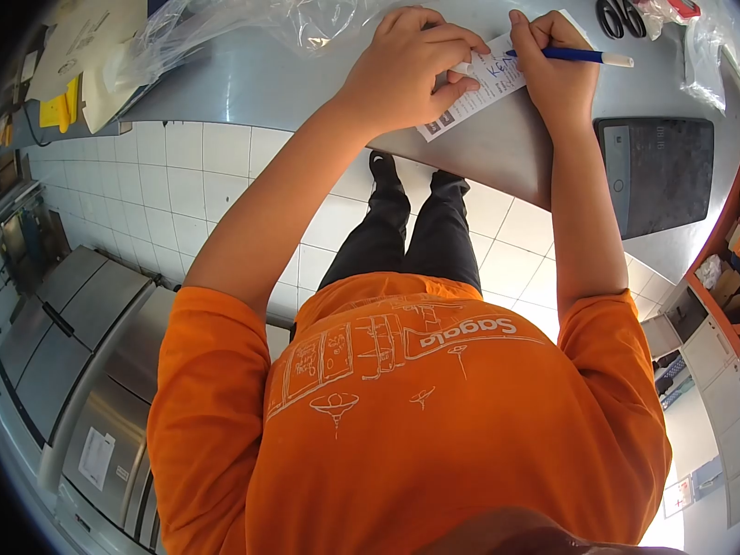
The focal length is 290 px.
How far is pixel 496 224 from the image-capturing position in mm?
1221

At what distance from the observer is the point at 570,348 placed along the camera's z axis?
230mm

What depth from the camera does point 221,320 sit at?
19.6 centimetres

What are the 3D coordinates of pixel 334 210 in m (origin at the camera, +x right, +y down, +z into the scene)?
(-0.168, -0.309, 1.284)

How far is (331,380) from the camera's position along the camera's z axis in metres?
0.176

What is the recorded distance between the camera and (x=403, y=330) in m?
0.219

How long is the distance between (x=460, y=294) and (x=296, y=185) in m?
0.376

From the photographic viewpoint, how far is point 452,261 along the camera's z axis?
22.30 inches

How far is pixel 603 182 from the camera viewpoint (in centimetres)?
19.4

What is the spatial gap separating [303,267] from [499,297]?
1056 mm

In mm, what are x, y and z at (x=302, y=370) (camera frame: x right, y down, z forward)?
(-46, 63, 181)

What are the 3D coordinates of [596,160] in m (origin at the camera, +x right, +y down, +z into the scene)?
(0.211, -0.112, 0.187)

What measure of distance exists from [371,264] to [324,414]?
1.700 feet

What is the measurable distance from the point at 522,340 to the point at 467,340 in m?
0.045

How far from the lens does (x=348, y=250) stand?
698 millimetres

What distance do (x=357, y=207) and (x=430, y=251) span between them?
722 millimetres

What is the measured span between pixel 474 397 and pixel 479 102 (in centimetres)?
25.9

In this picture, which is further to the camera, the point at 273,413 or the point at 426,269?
the point at 426,269

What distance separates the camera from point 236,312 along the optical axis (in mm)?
213
